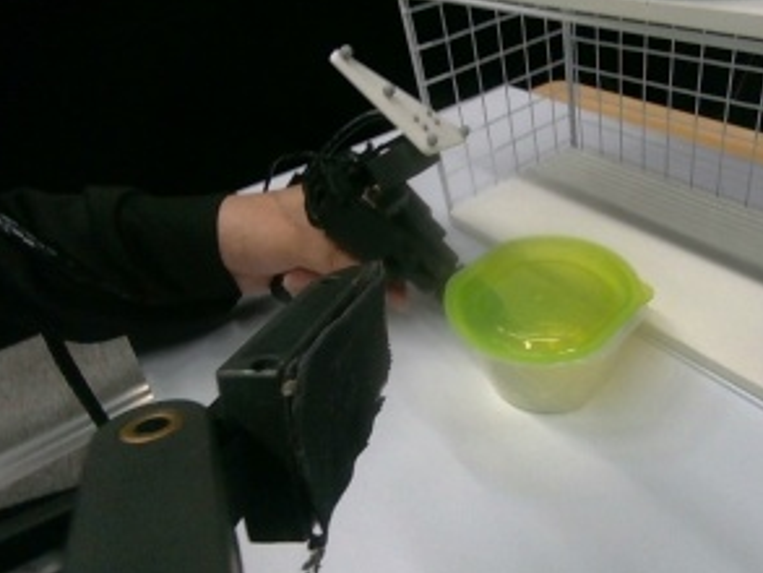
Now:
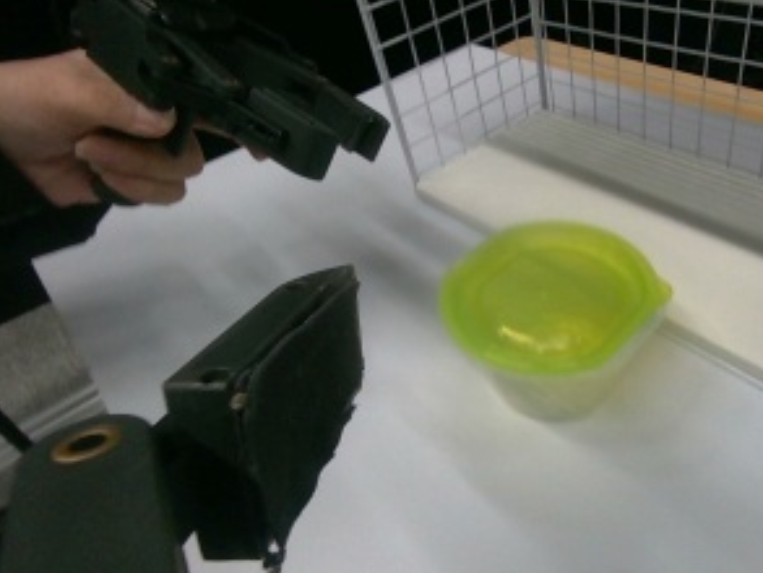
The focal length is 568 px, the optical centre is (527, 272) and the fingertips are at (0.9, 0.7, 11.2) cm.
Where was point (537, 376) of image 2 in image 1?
[525, 363]
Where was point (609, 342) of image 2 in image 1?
[592, 339]
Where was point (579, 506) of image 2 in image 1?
[567, 493]
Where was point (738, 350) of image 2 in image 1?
[718, 358]
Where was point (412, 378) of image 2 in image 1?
[427, 378]
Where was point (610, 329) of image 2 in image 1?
[594, 329]
